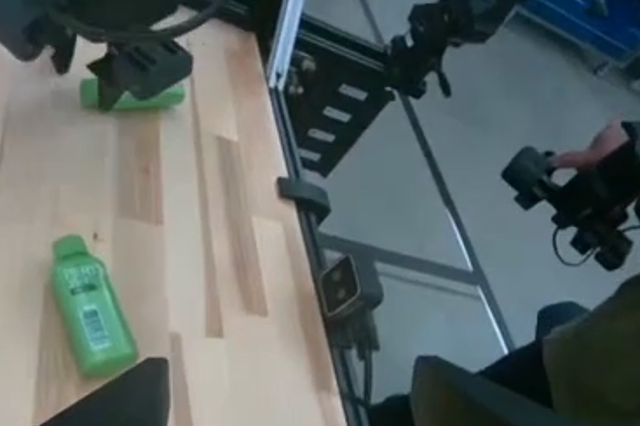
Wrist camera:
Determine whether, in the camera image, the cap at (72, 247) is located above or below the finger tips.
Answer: above
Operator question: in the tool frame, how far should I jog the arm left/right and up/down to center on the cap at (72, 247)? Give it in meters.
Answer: left 0.13 m; down 0.06 m
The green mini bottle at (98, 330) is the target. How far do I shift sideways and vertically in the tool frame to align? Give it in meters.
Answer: left 0.11 m; down 0.10 m
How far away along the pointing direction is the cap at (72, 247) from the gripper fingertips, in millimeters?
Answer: 280 mm
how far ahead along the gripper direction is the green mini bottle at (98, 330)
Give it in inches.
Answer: 9 in
